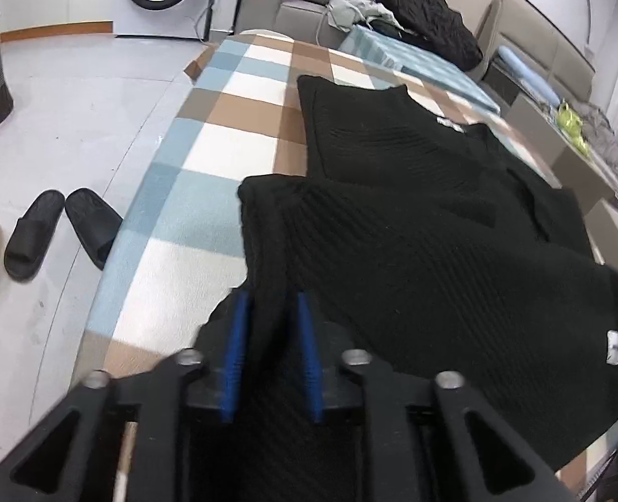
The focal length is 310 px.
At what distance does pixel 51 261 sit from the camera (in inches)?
24.73

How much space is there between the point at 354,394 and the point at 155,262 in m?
0.159

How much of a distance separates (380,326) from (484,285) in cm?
8.0

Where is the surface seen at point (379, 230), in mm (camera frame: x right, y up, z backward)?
(39, 11, -167)

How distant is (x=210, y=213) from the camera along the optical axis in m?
0.218

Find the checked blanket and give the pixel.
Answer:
[226, 139]

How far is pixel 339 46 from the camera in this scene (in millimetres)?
1549

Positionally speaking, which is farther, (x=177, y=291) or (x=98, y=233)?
(x=98, y=233)

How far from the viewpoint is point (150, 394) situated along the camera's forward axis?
2.38 inches

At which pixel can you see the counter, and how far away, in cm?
[226,103], 31.0 cm

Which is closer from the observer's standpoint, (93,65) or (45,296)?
(45,296)

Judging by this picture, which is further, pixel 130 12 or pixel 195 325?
pixel 130 12

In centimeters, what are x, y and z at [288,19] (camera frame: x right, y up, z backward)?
(-8.1, 131.9, -140.7)

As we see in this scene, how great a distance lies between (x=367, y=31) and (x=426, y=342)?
170.7 centimetres

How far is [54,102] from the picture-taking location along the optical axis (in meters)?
0.979

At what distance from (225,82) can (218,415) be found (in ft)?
1.263

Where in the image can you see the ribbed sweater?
[421, 224]

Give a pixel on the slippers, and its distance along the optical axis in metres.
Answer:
(33, 236), 0.598 metres

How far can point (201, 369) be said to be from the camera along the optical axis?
2.83 inches

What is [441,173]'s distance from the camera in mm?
281

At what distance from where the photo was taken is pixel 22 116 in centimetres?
86.7
